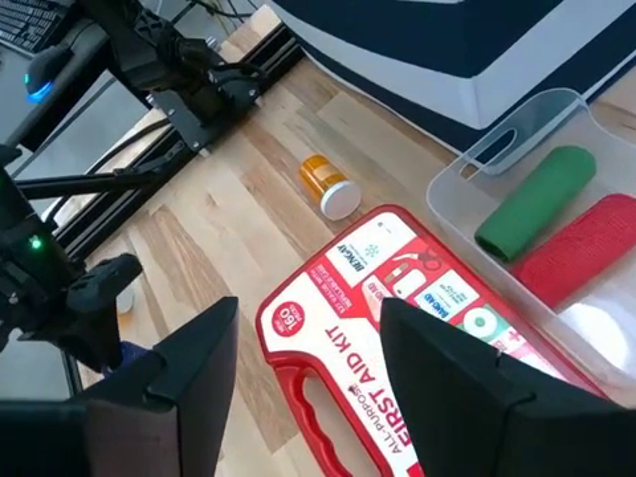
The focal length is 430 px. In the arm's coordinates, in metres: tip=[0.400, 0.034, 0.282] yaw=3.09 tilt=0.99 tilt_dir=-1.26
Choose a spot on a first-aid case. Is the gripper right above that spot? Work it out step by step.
First-aid case: at (343, 337)
Going straight down, the gripper lands at: (466, 436)
Gap right in the image ≈ -0.061 m
Gap up in the image ≈ 0.064 m
Image right, in the arm's axes = (cos(yaw), sin(yaw)) = (cos(3.09), sin(3.09)) = (-0.999, 0.052)
Image up, in the arm's axes = (-sin(yaw), cos(yaw)) = (-0.052, -0.999)
Move = gap right × image right + gap up × image up = -0.061 × (-0.999, 0.052) + 0.064 × (-0.052, -0.999) = (0.058, -0.067) m
Goal = tip + move = (0.400, 0.034) + (0.058, -0.067) = (0.458, -0.033) m
Length of the move = √(0.058² + (-0.067)²) = 0.089 m
Lined up (within 0.02 m)? 0.089 ≥ 0.02, so no
